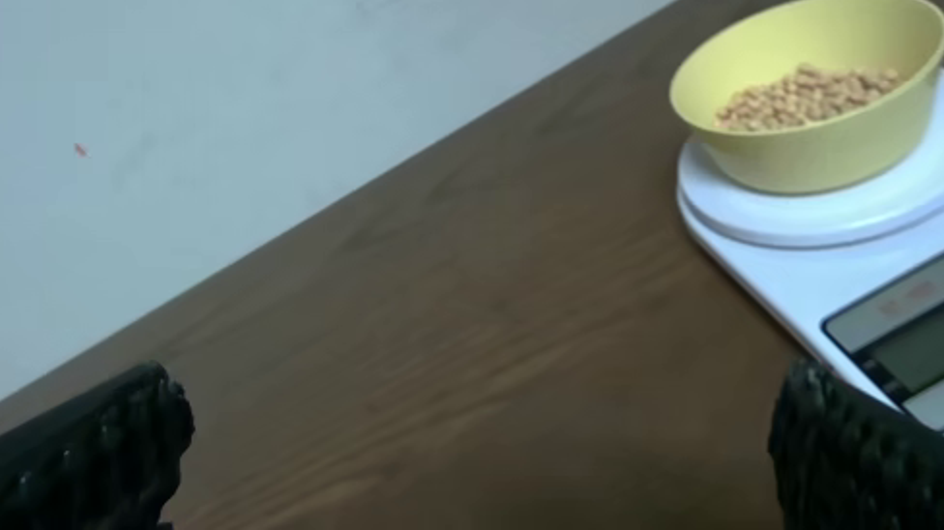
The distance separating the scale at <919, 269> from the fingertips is 236 mm.
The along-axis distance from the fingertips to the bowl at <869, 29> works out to 240 mm.
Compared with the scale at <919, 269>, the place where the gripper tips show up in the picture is lower.
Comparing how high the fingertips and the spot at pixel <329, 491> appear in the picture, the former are higher.
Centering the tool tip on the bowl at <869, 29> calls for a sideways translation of 191 mm right.
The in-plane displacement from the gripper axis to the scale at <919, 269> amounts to 176 mm right and 70 mm down.
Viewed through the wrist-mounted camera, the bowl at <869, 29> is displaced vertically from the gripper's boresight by 4 mm up.
